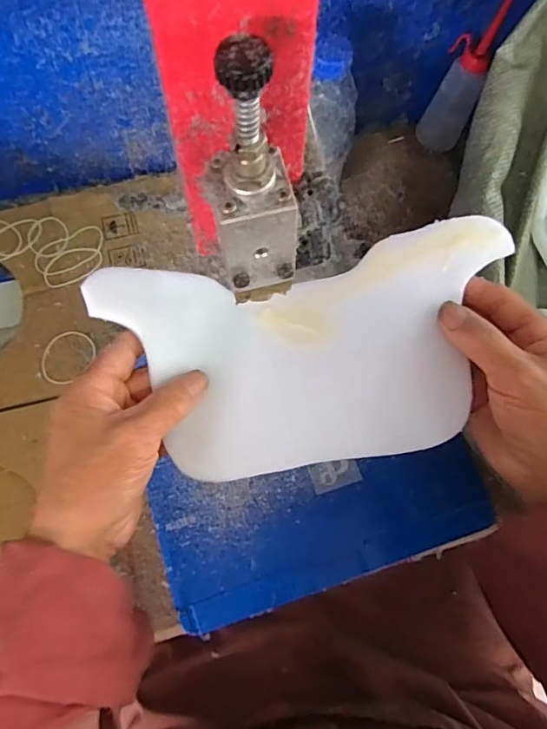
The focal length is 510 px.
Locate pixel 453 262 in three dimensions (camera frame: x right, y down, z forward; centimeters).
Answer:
(11.2, -6.4, 31.8)

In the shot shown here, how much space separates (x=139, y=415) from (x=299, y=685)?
37.4 cm

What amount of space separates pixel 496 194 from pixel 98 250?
0.412 meters

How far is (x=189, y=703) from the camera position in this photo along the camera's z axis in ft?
1.621

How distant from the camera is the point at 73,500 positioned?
0.259m

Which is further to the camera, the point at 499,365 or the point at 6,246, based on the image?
the point at 6,246

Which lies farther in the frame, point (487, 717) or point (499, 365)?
point (487, 717)

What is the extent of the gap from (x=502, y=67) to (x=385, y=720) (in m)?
0.529

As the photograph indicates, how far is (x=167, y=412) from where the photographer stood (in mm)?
294

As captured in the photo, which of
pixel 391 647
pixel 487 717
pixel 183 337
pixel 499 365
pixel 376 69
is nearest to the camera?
pixel 499 365

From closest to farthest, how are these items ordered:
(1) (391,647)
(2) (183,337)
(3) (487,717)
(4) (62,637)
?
(4) (62,637) < (2) (183,337) < (3) (487,717) < (1) (391,647)

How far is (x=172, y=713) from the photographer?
49.0 cm

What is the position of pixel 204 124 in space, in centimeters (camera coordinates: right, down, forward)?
(-2.8, -9.8, 20.8)

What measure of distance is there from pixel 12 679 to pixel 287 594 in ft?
0.866

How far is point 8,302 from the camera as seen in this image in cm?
55.0

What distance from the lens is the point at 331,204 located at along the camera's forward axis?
0.830 feet

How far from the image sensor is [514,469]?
30.2 cm

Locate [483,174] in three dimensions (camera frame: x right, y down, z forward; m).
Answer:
(0.162, -0.146, 0.394)

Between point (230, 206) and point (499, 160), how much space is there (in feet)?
0.905

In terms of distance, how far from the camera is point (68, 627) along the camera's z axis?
241 mm

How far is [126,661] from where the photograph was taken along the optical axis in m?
0.269

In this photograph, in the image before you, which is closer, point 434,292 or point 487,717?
point 434,292

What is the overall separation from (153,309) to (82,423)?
0.276ft
